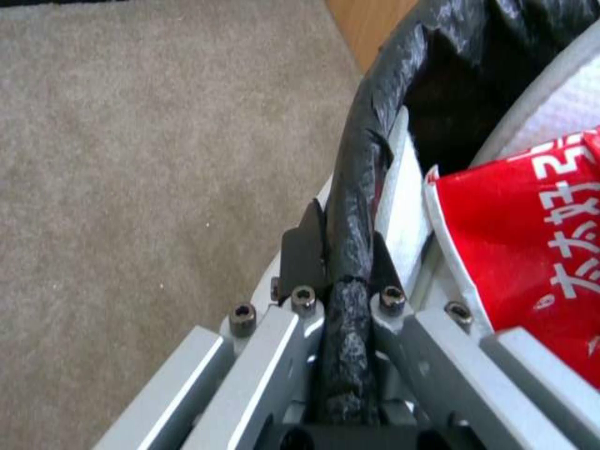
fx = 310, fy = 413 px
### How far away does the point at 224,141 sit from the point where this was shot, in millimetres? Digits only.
552

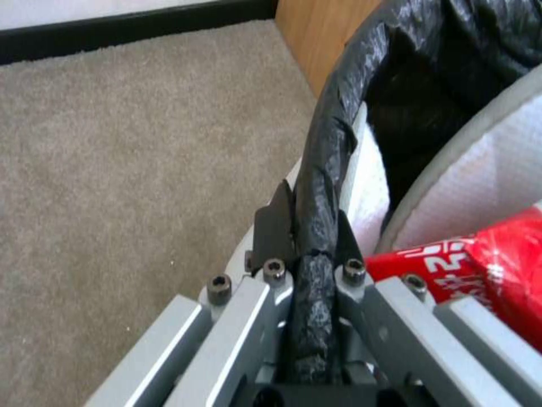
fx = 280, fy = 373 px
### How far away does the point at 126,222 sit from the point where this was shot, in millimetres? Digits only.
475

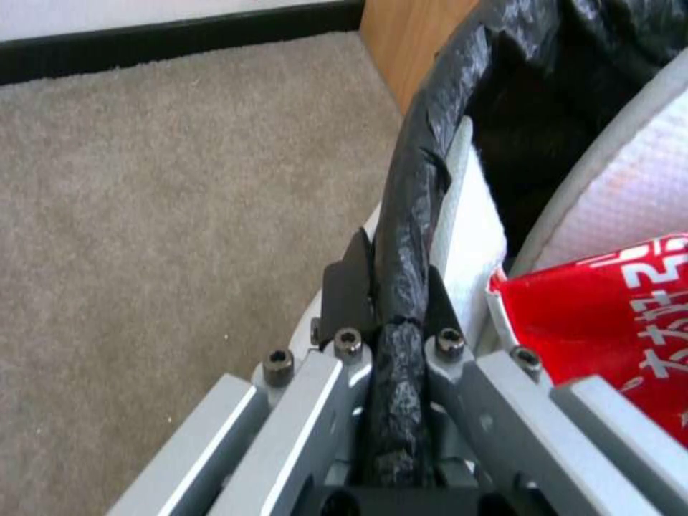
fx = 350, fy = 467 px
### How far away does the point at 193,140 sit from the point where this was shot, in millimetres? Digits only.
569

